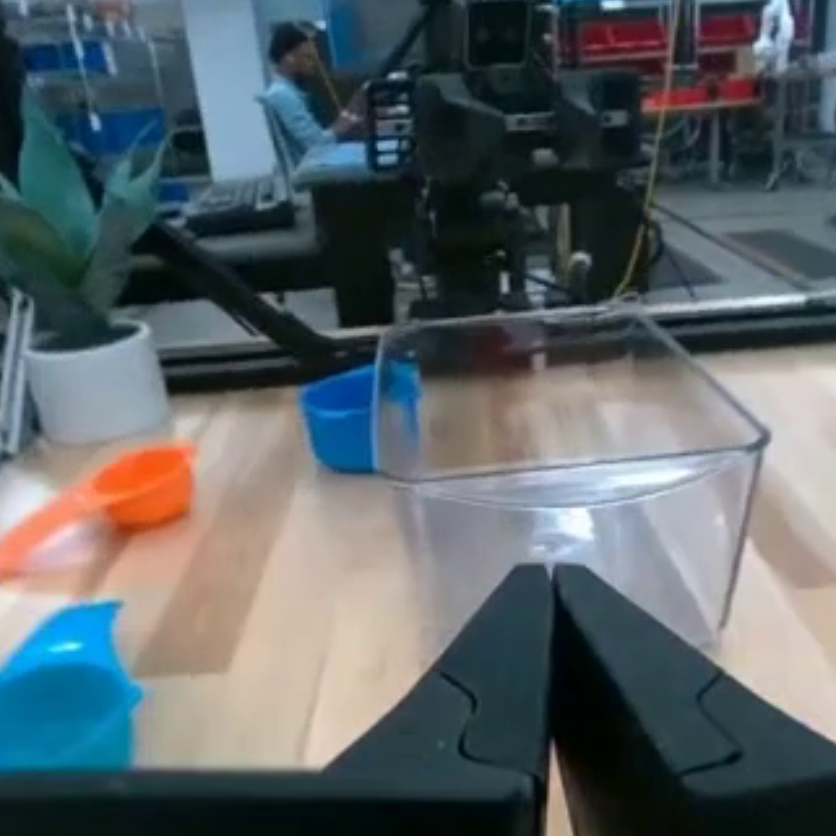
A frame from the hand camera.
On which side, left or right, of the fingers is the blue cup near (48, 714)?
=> left
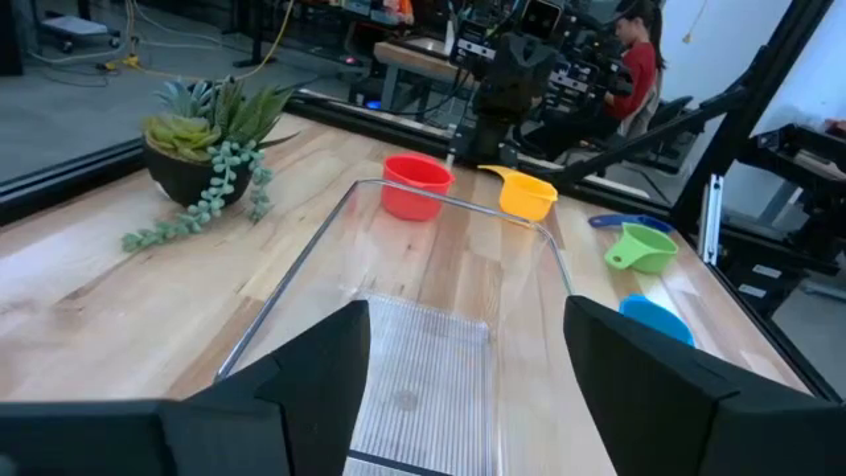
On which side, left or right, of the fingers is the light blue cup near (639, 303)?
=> right
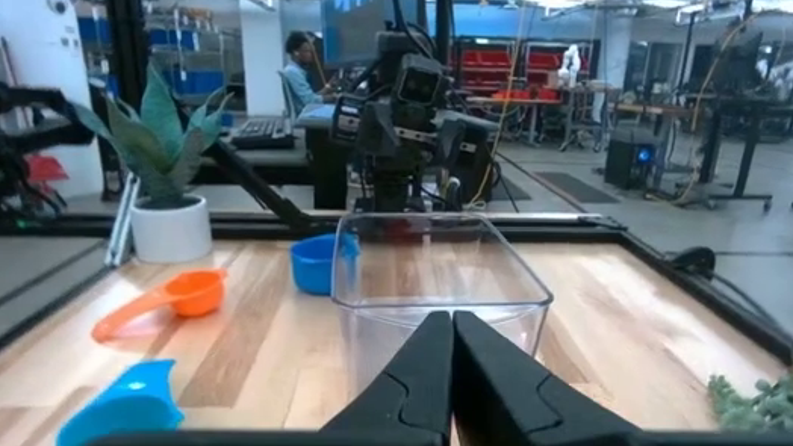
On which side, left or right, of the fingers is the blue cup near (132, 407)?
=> left
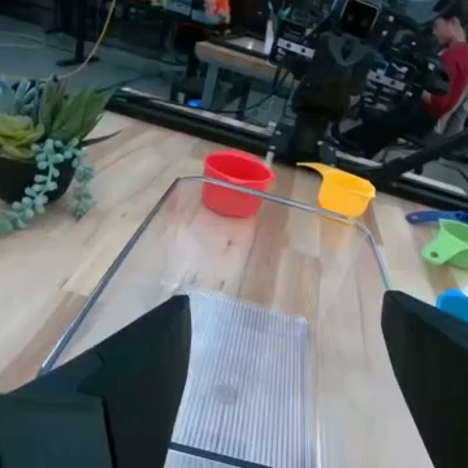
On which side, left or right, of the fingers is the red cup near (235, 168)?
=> left
